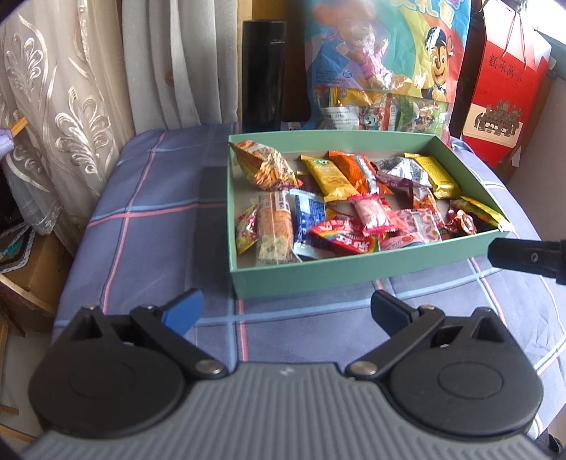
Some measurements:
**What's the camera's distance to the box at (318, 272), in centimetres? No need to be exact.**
24 cm

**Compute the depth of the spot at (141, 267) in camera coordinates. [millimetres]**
279 mm

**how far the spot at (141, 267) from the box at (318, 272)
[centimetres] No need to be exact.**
21 cm

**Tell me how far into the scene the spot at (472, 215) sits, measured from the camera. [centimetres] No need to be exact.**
32 cm

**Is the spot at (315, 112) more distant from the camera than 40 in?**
nope

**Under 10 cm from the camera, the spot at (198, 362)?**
yep

